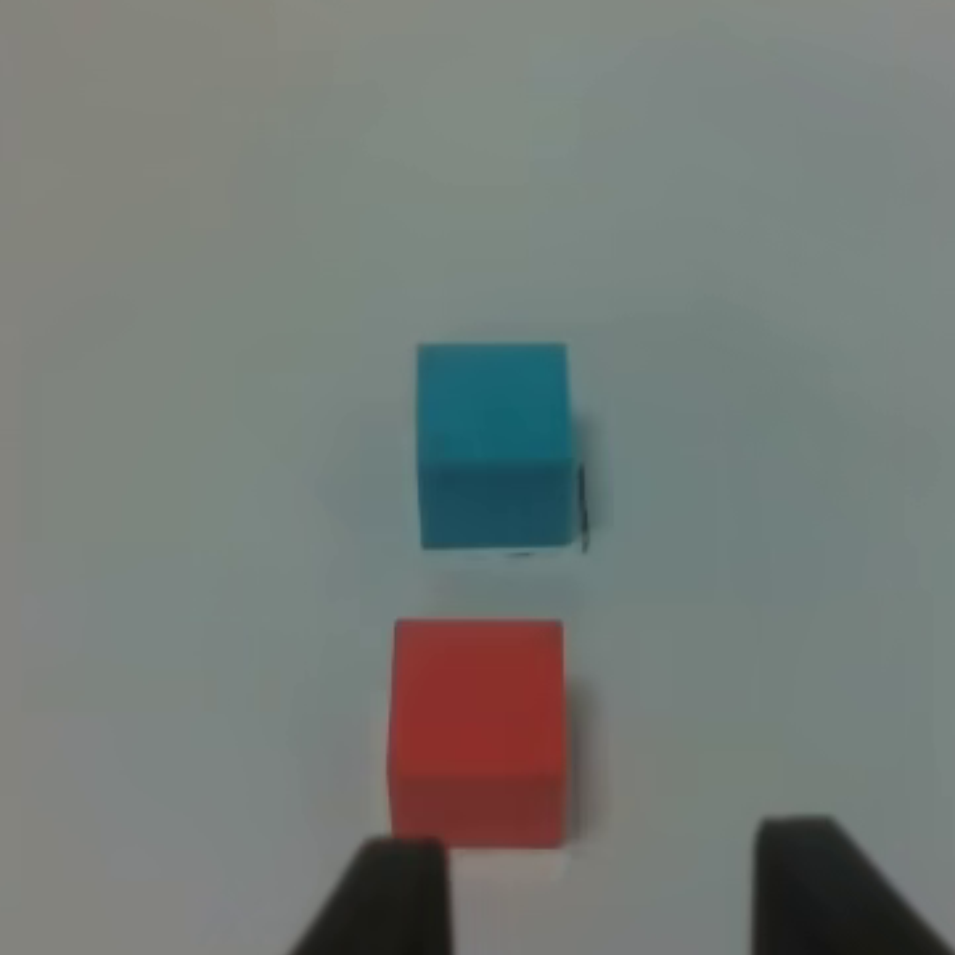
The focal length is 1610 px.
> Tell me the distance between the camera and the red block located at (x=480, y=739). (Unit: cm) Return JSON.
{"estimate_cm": 36.2}
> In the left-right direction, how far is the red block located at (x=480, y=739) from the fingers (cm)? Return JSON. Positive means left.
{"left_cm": 0.8}
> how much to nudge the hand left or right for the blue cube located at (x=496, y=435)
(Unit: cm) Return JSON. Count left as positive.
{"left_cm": 0.4}
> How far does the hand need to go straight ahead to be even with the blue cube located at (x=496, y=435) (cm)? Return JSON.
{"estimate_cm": 29.1}
